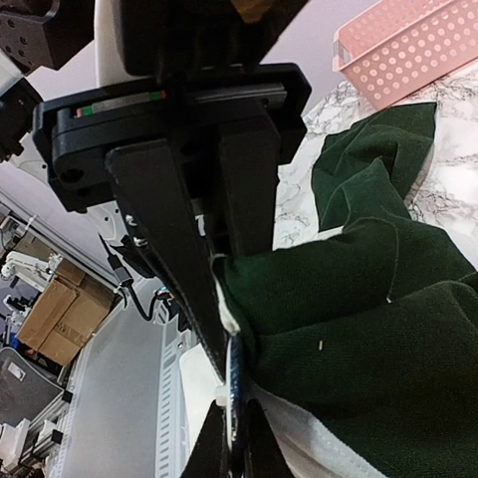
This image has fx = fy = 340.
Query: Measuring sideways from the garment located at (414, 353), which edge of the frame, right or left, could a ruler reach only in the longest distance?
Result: Left.
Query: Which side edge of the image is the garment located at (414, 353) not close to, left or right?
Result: Left.
